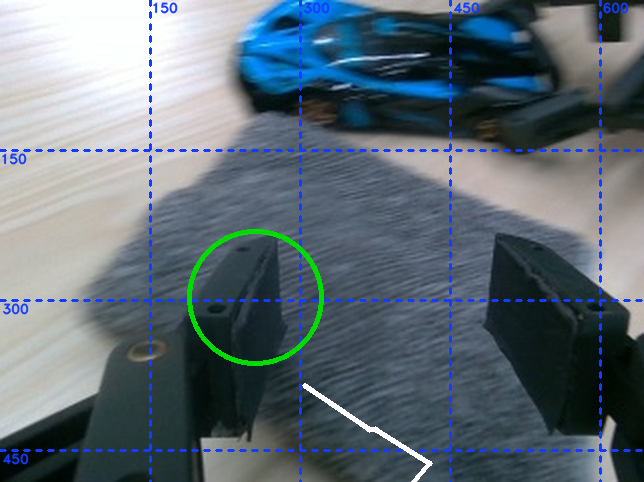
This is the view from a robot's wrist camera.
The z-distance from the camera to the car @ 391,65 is 0.189 metres.
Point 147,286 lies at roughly 0.145 metres from the camera.
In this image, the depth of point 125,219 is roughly 0.159 metres.
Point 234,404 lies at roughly 0.071 metres from the camera.
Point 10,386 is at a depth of 0.127 metres.
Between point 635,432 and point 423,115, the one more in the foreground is point 635,432.
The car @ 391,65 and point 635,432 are 0.166 metres apart.
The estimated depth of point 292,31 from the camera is 0.196 metres.
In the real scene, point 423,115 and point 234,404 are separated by 0.162 metres, point to point.
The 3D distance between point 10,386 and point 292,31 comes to 0.170 metres.
